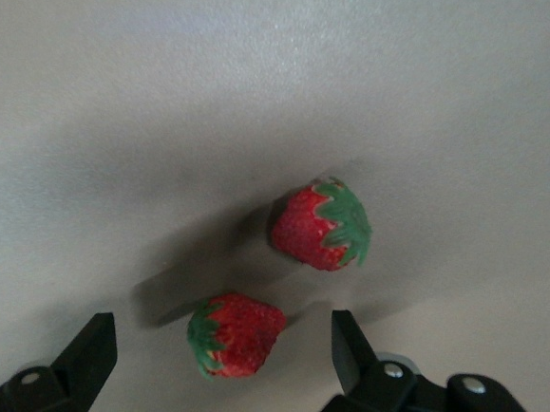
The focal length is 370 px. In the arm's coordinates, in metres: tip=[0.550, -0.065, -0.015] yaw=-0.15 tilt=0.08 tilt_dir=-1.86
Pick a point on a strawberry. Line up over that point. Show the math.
Strawberry: at (234, 328)
Spot straight below the gripper: (224, 319)
Error right in the picture ≈ 0.006 m
Error up in the picture ≈ 0.010 m, after correcting for the viewing angle (in raw pixels, the point is below the landing spot)
Picture right, in the arm's axes = (cos(yaw), sin(yaw)) = (cos(-0.15), sin(-0.15)) = (0.989, -0.149)
Picture up, in the arm's axes = (-sin(yaw), cos(yaw)) = (0.149, 0.989)
Move = error right · picture right + error up · picture up = 0.006 · (0.989, -0.149) + 0.010 · (0.149, 0.989) = (0.007, 0.009) m
Goal = tip + move = (0.550, -0.065) + (0.007, 0.009) = (0.557, -0.056) m
Distance to move = √(0.007² + 0.009²) = 0.011 m
Lined up to begin with (within 0.02 m)? 0.011 < 0.02, so yes
